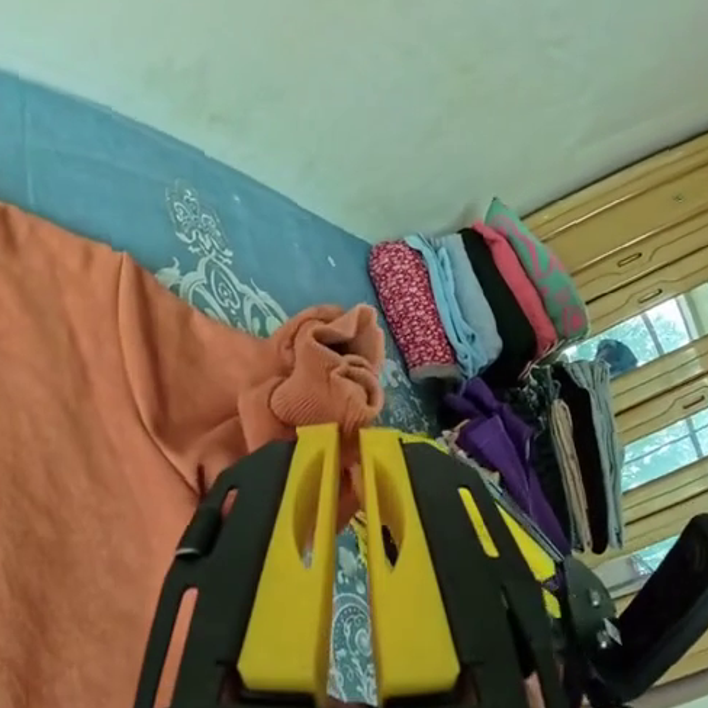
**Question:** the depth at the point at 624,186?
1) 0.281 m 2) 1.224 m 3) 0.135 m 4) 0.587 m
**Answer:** 2)

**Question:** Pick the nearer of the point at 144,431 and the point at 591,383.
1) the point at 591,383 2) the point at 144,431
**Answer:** 2)

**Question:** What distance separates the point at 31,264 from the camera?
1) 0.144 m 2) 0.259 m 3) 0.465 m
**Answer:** 2)

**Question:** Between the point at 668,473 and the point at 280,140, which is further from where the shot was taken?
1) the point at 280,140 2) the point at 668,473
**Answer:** 2)

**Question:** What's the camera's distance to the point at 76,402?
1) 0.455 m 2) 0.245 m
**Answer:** 2)

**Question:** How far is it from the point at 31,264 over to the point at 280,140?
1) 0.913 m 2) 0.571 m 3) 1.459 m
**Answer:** 2)

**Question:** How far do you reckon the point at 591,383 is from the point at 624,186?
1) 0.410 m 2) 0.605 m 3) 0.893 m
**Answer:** 3)

